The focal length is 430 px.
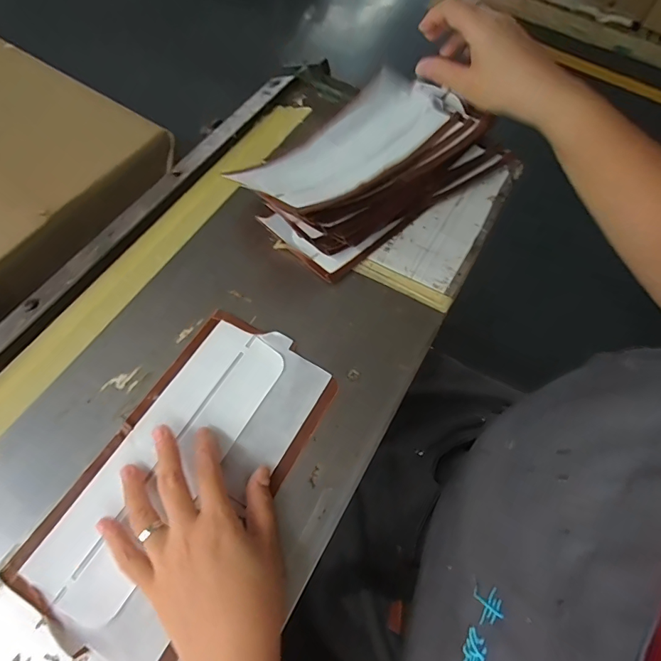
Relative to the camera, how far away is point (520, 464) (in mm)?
254

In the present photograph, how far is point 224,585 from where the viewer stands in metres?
0.239

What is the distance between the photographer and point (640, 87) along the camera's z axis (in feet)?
6.852

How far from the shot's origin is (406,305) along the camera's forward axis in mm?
386

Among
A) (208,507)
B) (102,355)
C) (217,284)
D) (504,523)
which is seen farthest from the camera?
(217,284)

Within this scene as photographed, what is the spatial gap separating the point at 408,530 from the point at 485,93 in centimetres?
39.5

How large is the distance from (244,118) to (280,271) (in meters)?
0.203

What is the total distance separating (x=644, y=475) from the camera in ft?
0.602

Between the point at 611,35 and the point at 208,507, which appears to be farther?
the point at 611,35

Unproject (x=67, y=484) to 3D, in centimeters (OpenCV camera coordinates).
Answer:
(-18.7, 10.9, 30.6)

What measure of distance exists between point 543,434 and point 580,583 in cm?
9.2

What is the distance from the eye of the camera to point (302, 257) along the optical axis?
15.64 inches

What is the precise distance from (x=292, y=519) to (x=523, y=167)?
43.1cm

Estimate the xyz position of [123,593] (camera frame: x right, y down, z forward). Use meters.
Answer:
(-0.132, 0.167, 0.274)

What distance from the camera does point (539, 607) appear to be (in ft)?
0.621

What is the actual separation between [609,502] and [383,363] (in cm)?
19.3

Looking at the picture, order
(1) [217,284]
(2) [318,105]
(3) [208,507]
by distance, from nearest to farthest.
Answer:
(3) [208,507], (1) [217,284], (2) [318,105]

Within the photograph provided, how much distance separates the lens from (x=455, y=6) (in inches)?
13.81

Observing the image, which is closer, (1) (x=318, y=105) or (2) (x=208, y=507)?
(2) (x=208, y=507)

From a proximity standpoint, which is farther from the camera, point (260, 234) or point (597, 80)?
point (597, 80)

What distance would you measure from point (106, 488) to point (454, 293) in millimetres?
319

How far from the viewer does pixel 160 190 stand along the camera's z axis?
42.2 cm

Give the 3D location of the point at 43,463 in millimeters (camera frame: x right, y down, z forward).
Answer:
(-207, 96, 311)
